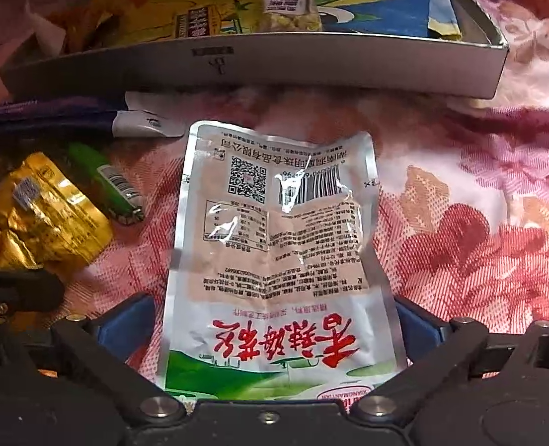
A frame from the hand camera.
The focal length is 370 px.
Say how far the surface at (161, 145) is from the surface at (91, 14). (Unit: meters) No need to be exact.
0.16
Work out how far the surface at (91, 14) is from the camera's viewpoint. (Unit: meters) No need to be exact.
0.24
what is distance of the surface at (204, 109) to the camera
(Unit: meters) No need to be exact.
0.21
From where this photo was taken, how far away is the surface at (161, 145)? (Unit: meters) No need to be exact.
0.20
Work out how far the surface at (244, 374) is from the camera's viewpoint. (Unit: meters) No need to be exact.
0.13
